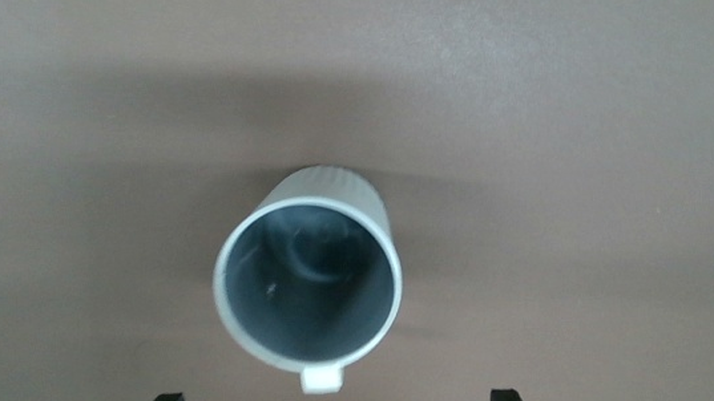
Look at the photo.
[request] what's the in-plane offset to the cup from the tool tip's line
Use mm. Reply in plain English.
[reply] Move 28 mm left and 4 mm up to align with the cup.
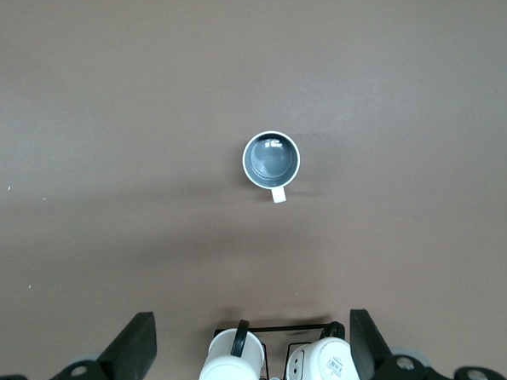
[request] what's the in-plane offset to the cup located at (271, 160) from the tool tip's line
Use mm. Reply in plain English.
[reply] Move 9 mm right and 74 mm up to align with the cup located at (271, 160).
